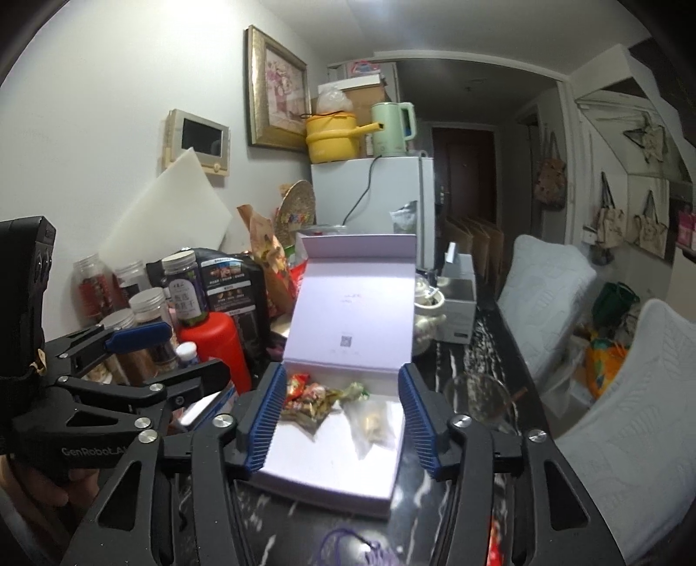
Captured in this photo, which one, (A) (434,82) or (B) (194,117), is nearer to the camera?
(B) (194,117)

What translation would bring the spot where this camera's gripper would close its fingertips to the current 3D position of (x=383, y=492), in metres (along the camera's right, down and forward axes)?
(0.050, 0.206, 0.139)

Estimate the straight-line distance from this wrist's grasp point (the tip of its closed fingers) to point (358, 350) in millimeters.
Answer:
314

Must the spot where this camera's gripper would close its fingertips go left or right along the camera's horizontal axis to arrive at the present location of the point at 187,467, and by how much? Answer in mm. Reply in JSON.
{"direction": "left", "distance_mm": 52}

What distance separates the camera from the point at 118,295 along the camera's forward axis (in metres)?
0.363

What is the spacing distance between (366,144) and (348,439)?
46.69 inches

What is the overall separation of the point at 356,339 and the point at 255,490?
28.9 centimetres

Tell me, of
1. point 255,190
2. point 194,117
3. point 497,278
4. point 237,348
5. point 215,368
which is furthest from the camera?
point 497,278

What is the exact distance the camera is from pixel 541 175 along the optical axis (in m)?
1.568

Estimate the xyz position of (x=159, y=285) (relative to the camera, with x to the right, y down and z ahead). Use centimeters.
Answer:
(-34.9, -2.2, 42.8)

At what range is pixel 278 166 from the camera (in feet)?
3.058

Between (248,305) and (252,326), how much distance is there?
0.145ft

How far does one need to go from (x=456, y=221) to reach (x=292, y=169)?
97.1 cm

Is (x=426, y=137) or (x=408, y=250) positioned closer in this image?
(x=408, y=250)

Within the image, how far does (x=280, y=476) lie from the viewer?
0.246 meters

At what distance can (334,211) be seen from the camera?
1.087 metres

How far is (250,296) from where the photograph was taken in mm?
487

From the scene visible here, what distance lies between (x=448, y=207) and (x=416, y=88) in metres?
1.939

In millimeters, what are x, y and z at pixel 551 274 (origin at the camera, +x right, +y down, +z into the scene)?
(591, -66, 587)

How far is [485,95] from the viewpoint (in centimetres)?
171.6

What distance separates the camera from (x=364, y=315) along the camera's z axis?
46.5 cm

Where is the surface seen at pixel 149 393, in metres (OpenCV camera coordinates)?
(-0.083, 0.041, 0.088)

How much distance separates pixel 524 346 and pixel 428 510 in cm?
55.9

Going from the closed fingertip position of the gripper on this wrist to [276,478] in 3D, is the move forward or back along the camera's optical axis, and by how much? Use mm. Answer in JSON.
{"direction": "forward", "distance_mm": 121}

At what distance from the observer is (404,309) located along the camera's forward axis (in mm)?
453

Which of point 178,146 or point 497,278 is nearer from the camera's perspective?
point 178,146

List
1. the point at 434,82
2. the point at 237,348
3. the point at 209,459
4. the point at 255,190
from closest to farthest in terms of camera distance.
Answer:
the point at 209,459
the point at 237,348
the point at 255,190
the point at 434,82
